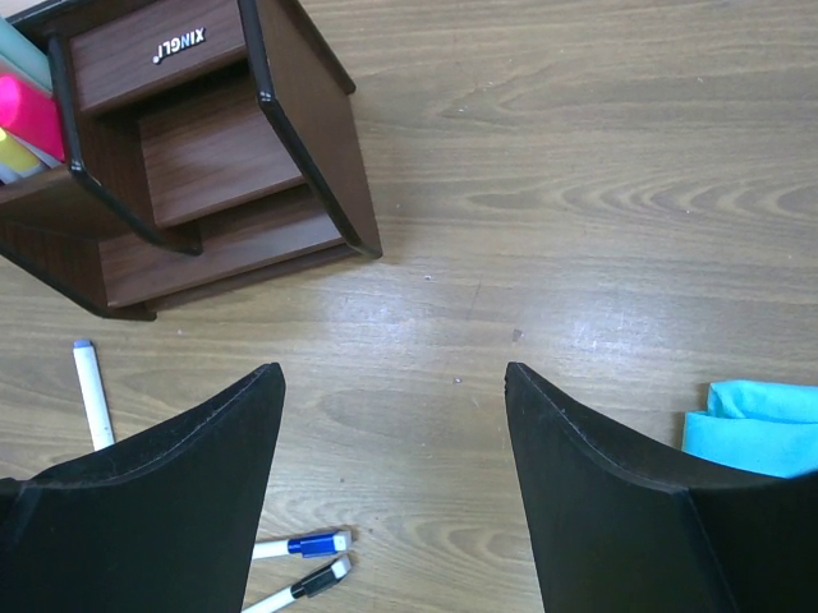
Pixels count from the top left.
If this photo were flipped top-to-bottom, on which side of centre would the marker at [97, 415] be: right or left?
Left.
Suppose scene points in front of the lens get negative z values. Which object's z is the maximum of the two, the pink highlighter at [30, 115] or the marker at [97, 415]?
The pink highlighter.
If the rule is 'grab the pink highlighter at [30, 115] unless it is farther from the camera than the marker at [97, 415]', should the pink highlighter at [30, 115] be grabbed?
Yes.
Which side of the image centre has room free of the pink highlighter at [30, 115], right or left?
Right.
